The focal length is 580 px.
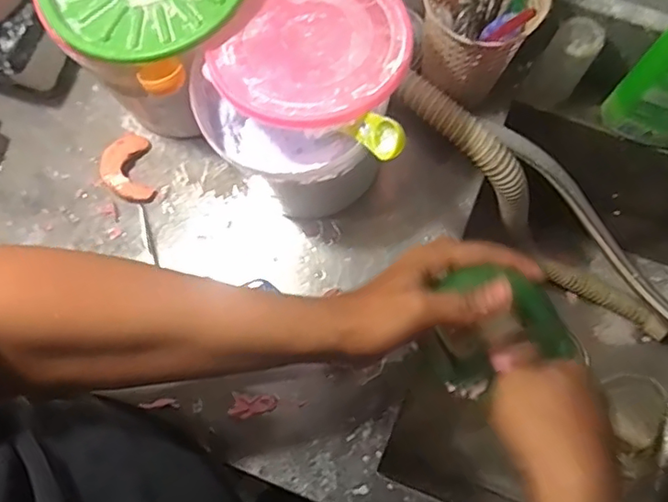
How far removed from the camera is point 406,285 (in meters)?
0.398

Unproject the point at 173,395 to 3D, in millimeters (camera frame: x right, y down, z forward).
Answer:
(-152, 137, 550)

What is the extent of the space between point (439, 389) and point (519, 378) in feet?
1.520

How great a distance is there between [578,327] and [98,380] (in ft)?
2.264

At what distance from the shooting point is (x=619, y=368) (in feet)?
2.721

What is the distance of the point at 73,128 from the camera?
2.029 feet

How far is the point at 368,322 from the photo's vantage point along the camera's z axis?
39.1cm

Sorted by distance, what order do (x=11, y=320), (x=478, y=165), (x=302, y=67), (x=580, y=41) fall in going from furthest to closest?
(x=478, y=165), (x=580, y=41), (x=302, y=67), (x=11, y=320)

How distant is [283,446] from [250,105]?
1.018 ft

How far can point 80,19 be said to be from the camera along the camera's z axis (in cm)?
45.8

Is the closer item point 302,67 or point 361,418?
point 302,67

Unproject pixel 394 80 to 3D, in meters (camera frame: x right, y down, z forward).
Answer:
(0.044, -0.125, 0.425)

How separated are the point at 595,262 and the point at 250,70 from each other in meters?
0.627

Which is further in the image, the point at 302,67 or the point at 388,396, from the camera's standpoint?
the point at 388,396

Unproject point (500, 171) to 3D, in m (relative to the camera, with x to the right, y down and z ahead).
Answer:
(0.166, -0.079, 0.576)

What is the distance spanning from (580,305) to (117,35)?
693 millimetres

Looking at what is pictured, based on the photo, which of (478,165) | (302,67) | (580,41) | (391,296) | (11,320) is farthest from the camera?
(478,165)

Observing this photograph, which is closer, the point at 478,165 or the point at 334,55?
the point at 334,55

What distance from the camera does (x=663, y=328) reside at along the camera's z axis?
0.785 m

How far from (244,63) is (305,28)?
0.056m

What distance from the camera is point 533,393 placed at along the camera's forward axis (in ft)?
1.155

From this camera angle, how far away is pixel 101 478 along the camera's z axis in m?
0.345

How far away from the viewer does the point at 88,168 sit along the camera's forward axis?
612 millimetres
